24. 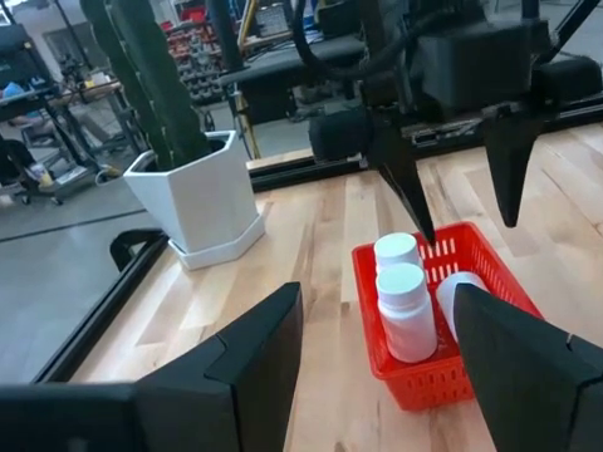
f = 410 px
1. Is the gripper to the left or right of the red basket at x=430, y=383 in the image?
Left.
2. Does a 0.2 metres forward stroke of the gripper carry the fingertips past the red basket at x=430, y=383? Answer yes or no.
Yes.
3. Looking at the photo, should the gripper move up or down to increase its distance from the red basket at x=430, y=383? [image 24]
Up.
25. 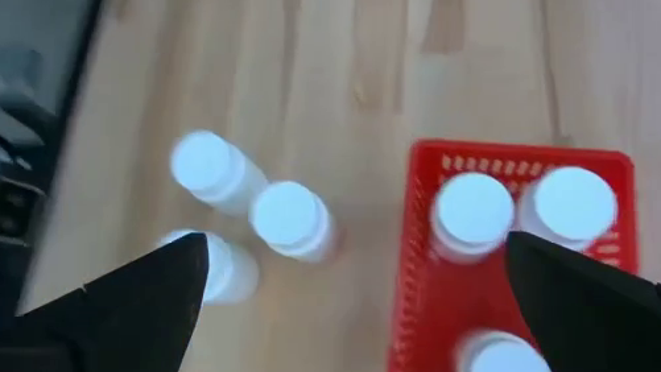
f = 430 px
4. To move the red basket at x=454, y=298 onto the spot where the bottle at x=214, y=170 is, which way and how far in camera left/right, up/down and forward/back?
0.143 metres left, 0.078 metres up and 0.019 metres back.
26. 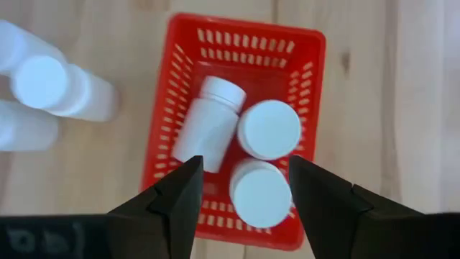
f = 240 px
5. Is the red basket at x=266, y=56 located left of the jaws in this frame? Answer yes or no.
No.
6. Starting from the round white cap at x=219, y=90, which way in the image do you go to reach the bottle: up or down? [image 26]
Down.
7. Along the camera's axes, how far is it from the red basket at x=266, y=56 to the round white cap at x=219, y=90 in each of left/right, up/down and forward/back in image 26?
0.039 metres left, 0.032 metres down and 0.022 metres back.
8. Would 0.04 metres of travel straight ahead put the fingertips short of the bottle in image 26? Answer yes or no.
Yes.
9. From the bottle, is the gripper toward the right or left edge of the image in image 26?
Right.
